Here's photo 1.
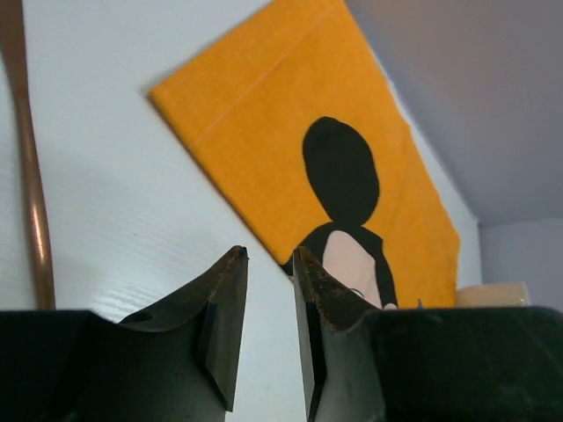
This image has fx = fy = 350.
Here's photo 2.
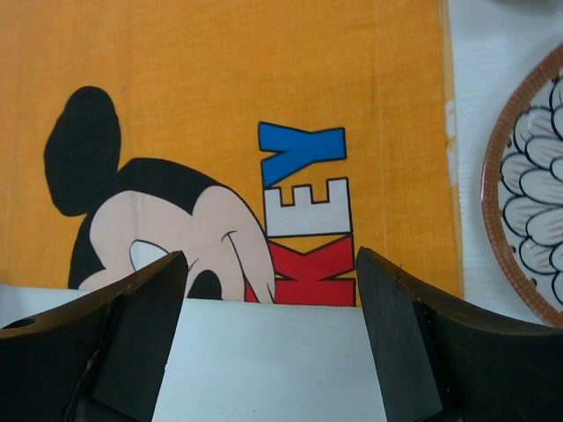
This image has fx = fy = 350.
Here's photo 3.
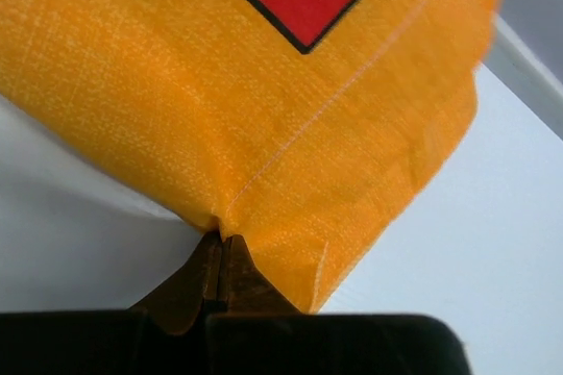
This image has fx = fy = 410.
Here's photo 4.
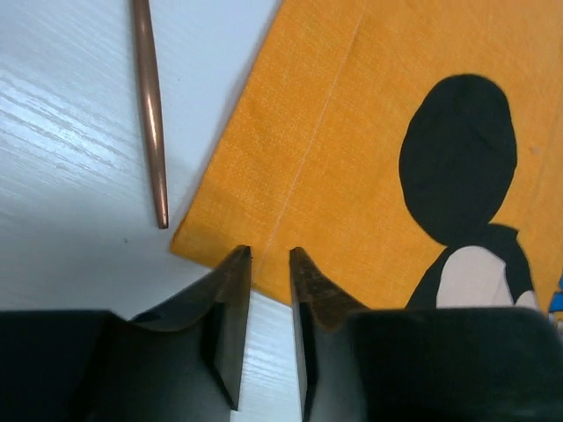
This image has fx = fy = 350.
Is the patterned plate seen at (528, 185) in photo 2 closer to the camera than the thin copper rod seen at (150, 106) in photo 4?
no
